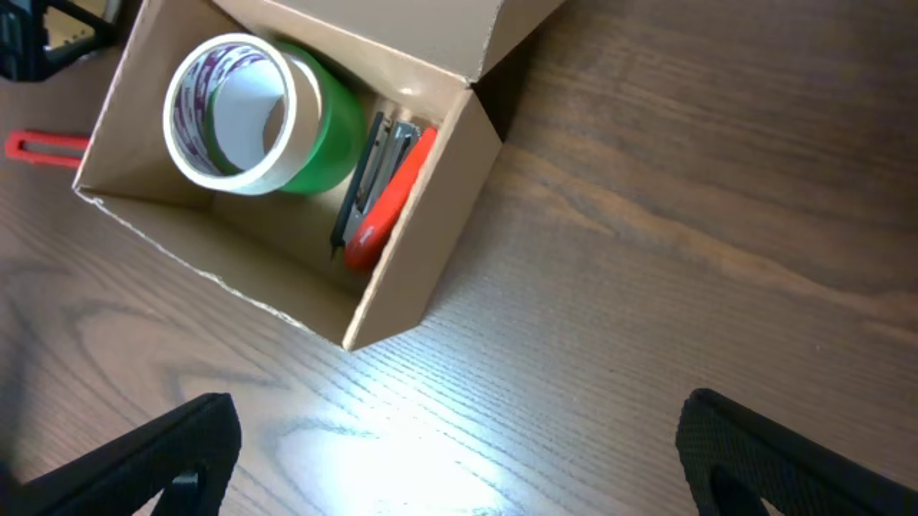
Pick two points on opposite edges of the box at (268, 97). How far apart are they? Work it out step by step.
Physical size: about 20.4 cm
Edges: (129, 39), (481, 186)
Size in pixels = sqrt((481 - 129)^2 + (186 - 39)^2) = 381 px
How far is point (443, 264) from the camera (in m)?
0.303
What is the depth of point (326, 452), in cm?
32.4
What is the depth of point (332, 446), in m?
0.323
